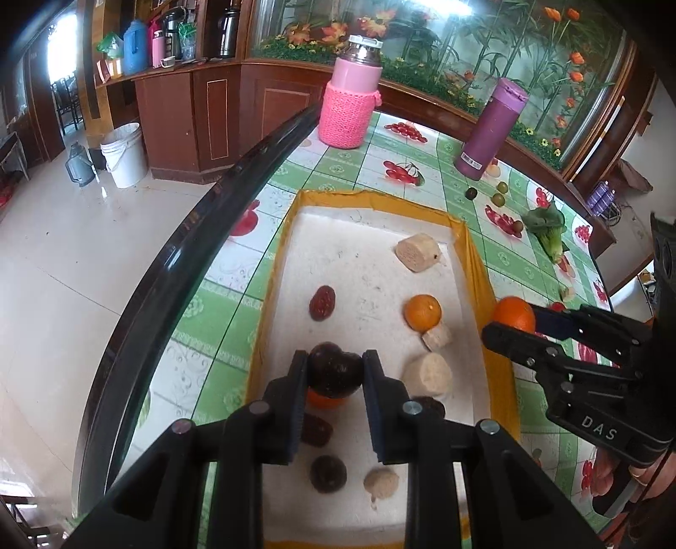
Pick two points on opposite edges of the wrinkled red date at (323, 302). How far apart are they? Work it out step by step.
True size ≈ 3.0 cm
Edges: (313, 319), (332, 288)
Size in the image = √((332 − 313)² + (319 − 288)²) = 36 px
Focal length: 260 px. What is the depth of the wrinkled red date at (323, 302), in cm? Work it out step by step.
Distance from the camera = focal length × true size ÷ size in the image = 260 × 3.0 ÷ 36 = 21.7 cm
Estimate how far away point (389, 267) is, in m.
0.25
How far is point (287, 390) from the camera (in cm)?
8.6
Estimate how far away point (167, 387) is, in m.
0.15
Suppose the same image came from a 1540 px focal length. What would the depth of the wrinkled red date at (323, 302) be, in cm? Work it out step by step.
Distance from the camera = focal length × true size ÷ size in the image = 1540 × 3.0 ÷ 36 = 128.3 cm
